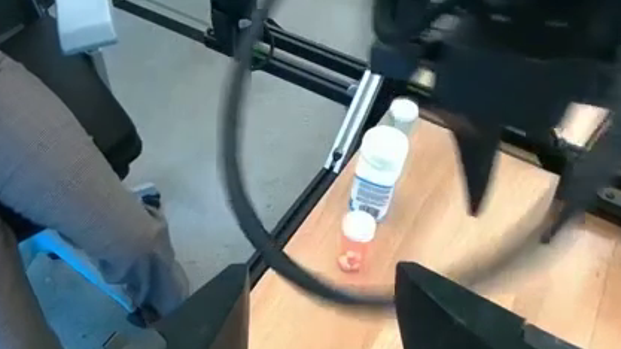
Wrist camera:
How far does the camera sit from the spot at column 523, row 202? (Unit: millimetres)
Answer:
497
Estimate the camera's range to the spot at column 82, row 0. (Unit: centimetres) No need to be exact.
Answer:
84
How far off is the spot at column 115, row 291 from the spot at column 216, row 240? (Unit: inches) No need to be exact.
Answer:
14
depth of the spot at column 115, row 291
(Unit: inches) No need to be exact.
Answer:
48
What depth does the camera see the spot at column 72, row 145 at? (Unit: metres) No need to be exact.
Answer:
0.77
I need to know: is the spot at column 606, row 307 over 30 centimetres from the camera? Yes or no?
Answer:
Yes.
